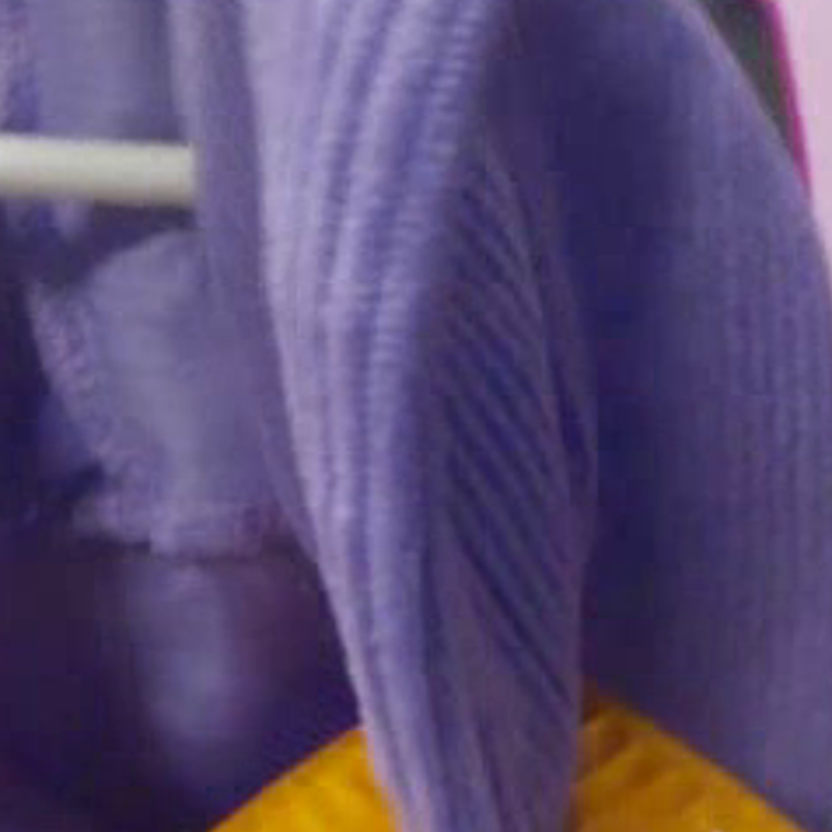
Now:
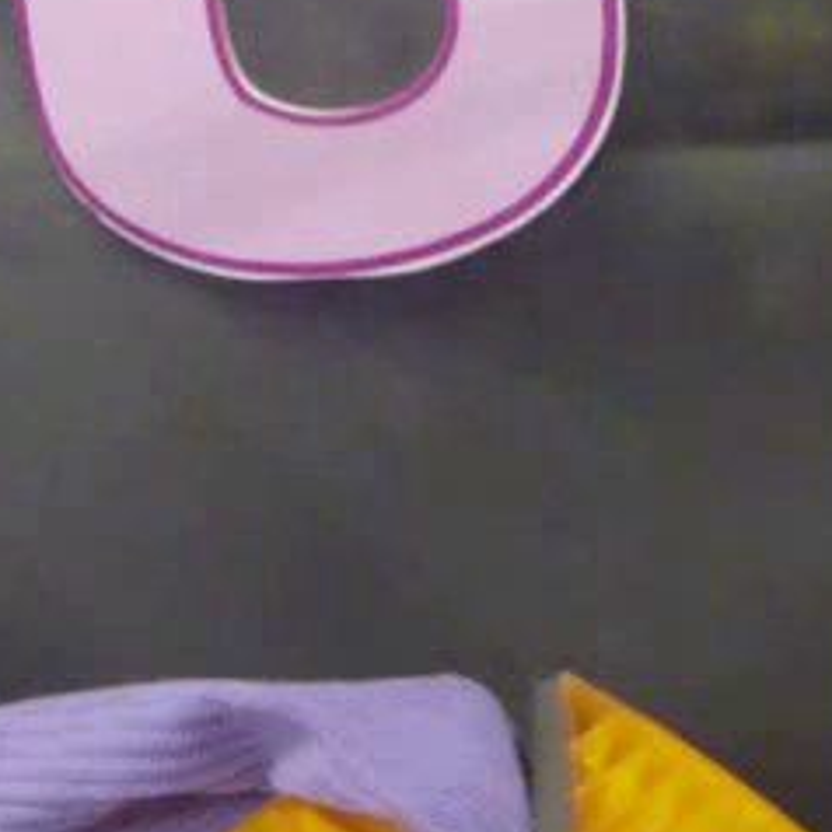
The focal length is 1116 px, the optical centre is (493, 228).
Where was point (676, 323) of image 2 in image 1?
out of view
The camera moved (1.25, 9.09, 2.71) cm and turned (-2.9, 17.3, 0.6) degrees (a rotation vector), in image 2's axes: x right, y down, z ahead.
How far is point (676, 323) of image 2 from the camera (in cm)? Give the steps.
Same point in image 1: out of view, so can't triangulate
Depth ≈ 39.4 cm
